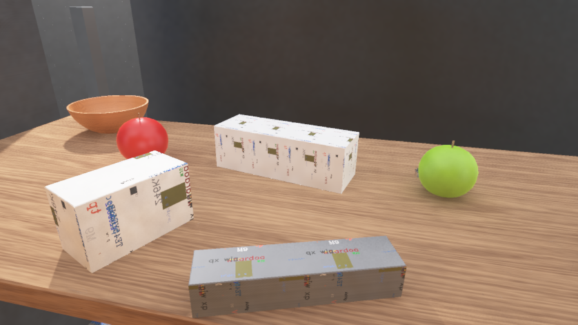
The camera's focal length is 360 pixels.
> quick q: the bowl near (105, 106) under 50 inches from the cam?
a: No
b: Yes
b
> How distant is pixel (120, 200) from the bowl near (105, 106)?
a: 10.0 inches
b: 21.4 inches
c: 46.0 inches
b
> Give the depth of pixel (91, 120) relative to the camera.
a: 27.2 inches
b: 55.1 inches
a
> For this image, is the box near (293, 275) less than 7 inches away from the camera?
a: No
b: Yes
a
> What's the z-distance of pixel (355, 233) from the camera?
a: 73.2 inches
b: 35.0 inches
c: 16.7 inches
c
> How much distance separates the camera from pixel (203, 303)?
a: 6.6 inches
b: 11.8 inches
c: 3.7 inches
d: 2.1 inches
b
